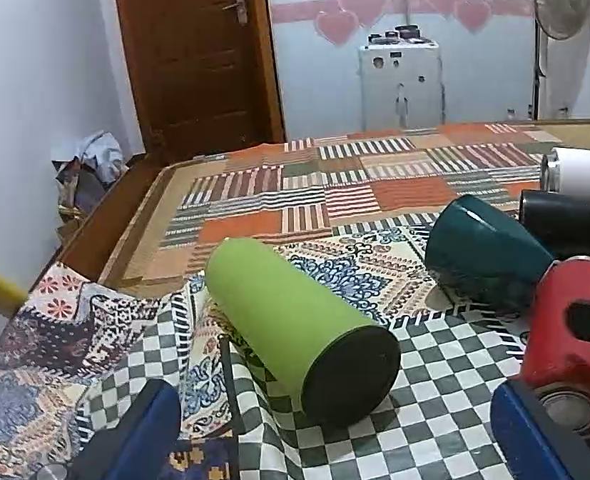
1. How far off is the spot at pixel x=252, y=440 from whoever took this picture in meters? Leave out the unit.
0.20
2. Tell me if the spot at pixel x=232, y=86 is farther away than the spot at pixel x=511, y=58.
yep
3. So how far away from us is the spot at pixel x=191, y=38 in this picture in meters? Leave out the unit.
2.47
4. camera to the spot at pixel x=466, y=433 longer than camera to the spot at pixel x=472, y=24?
nope
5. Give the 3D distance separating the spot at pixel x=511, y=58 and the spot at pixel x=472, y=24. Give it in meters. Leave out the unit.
0.29
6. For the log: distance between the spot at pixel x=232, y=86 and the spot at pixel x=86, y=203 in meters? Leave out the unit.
1.28
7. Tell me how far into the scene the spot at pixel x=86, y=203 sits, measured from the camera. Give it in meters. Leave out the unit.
1.75
